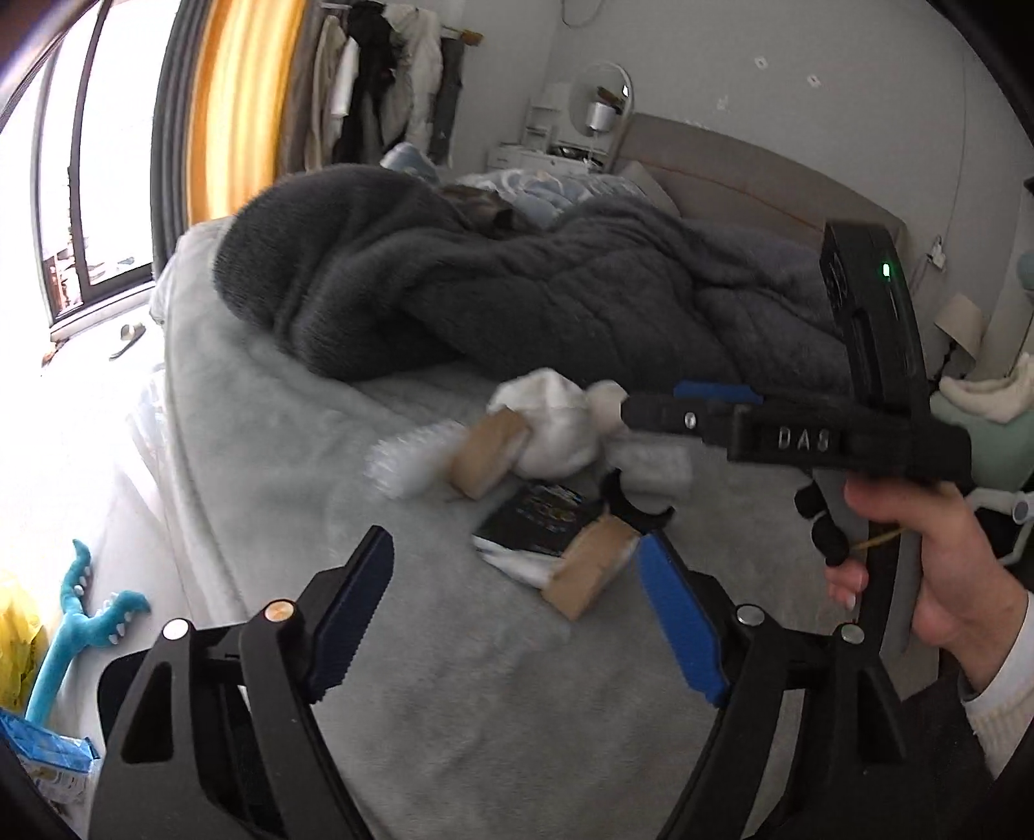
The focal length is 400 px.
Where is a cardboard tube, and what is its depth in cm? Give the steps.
Position in the image: (485, 450)
Opposite edges: (462, 495), (512, 410)
Span in pixels = √((512 − 462)² + (495 − 410)²) = 99 px
True span ≈ 5.8 cm
Depth = focal length × true span ÷ span in pixels = 400 × 5.8 ÷ 99 = 23.4 cm
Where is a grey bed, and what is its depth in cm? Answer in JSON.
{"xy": [272, 453], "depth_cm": 23.0}
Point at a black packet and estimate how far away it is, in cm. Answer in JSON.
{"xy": [540, 514], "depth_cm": 21.6}
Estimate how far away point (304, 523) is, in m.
0.197
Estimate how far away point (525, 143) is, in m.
2.129
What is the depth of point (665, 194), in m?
1.507
